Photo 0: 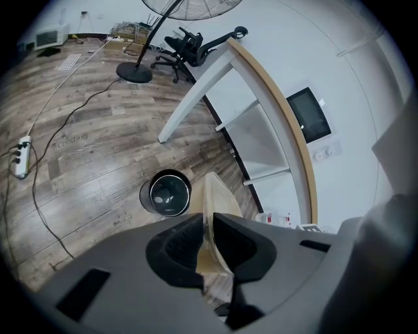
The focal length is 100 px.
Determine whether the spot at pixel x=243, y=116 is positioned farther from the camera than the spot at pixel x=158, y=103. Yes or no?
yes

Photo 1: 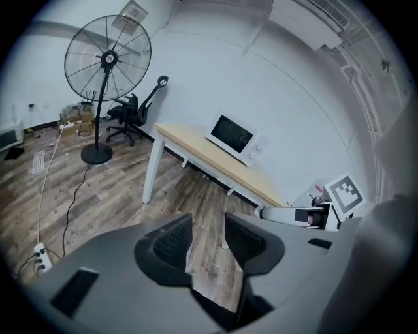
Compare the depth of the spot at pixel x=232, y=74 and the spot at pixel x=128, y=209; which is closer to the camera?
the spot at pixel x=128, y=209

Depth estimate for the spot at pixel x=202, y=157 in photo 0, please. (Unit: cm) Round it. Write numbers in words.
one hundred fifteen centimetres

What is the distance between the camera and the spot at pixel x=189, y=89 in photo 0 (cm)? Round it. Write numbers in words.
one hundred forty-six centimetres

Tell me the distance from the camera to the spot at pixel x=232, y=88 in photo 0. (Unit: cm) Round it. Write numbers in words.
one hundred thirty-three centimetres

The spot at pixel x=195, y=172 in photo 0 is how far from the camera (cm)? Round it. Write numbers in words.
one hundred centimetres

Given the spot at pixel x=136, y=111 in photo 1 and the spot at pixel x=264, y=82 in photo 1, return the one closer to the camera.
the spot at pixel x=264, y=82 in photo 1

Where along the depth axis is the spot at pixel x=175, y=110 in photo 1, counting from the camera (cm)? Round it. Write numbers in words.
one hundred sixty-six centimetres

